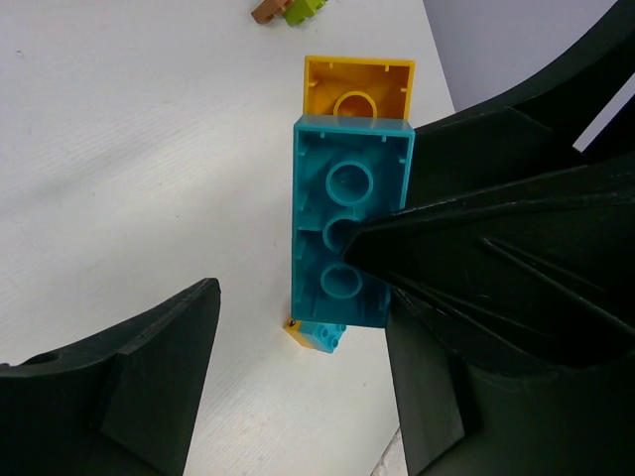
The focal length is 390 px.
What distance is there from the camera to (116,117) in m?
0.252

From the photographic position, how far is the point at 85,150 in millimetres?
240

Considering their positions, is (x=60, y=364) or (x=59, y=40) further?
(x=59, y=40)

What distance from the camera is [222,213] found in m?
0.306

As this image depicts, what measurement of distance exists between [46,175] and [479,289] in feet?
0.793

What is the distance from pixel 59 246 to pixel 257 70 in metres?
0.208

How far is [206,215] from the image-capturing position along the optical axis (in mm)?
297

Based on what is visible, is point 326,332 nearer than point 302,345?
Yes

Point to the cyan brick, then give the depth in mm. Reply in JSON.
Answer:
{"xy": [347, 219], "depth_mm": 110}

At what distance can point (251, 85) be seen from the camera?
32.6cm

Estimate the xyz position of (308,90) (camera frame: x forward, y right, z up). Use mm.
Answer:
(111, -2, 44)

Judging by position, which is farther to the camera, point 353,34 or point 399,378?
point 353,34

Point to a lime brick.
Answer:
(289, 11)

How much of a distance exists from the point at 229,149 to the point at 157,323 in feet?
0.772

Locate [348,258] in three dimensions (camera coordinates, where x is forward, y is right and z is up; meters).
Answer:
(0.106, 0.010, -0.004)

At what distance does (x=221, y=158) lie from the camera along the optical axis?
306 mm

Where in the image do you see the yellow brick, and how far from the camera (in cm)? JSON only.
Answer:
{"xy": [357, 89], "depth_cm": 11.3}

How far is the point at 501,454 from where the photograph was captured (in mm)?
60

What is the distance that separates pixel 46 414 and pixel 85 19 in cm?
26.9

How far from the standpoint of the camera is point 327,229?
4.32 inches
